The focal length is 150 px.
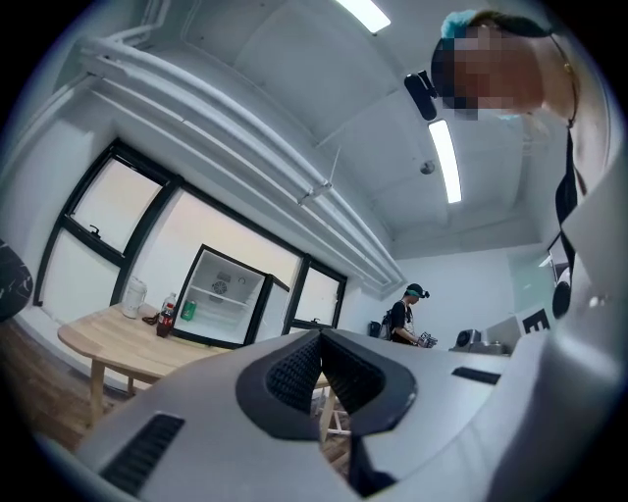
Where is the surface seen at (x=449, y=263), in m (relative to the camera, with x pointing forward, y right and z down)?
(2.242, 2.505, 0.187)

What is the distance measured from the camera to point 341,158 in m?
2.007

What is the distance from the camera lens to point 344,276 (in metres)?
2.418

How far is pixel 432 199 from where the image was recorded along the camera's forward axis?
7.198ft

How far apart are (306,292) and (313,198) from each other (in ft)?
3.911

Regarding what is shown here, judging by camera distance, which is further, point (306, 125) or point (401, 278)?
point (401, 278)

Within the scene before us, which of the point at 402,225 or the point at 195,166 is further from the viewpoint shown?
the point at 402,225

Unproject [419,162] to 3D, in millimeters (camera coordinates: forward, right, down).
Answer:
(1710, 1498, -1336)

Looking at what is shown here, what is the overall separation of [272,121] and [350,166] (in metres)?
1.306

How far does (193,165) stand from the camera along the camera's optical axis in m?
0.881

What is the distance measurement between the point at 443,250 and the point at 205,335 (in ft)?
11.827

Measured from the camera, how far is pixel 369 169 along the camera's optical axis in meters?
2.065

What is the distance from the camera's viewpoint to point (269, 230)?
160.9 cm

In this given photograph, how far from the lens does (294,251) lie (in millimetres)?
1843

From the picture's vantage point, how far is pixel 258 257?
5.027ft

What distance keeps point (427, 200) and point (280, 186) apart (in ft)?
8.446

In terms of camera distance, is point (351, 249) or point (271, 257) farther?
point (351, 249)
